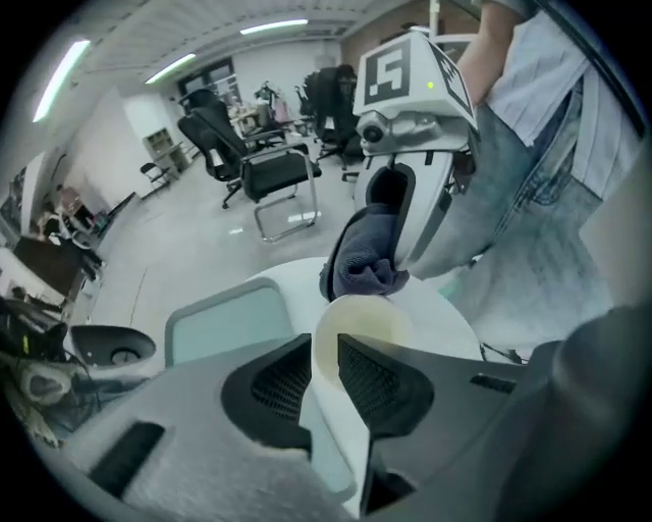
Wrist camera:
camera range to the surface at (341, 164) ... 1.918 metres.
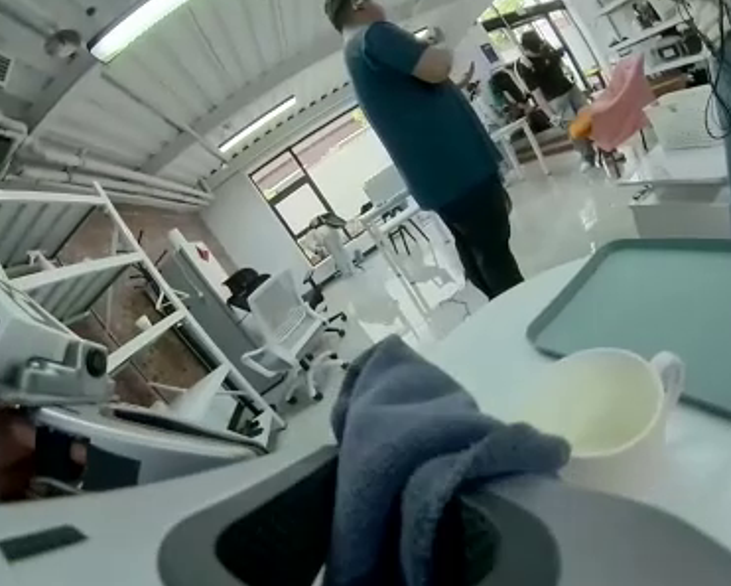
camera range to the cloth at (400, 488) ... 0.077 metres.
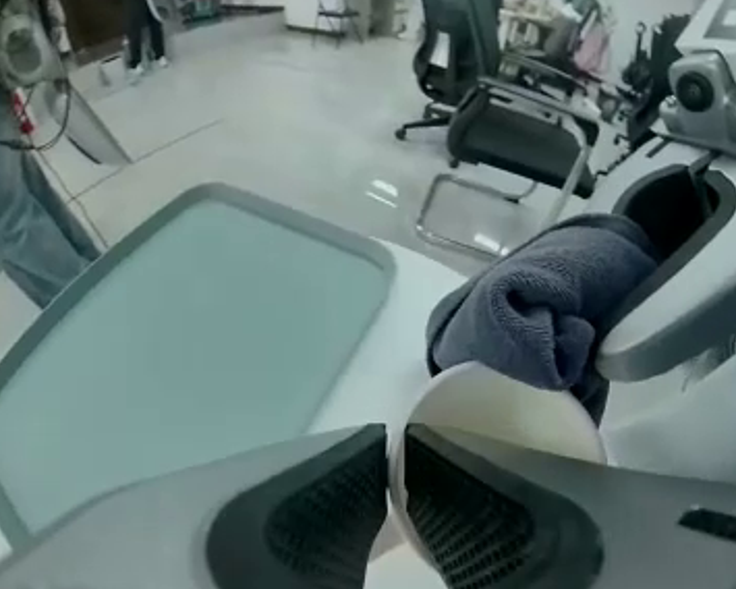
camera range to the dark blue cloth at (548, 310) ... 0.078 metres.
